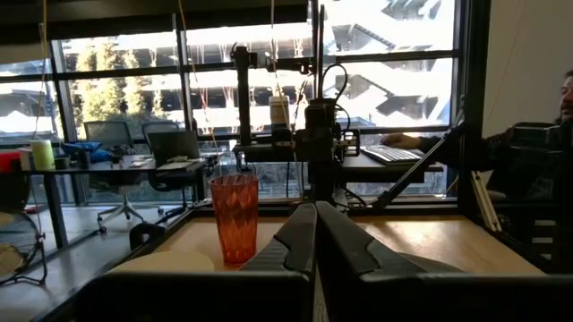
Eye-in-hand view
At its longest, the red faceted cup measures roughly 0.163 m.
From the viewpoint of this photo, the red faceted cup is 0.501 m away.
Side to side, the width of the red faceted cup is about 0.074 m.
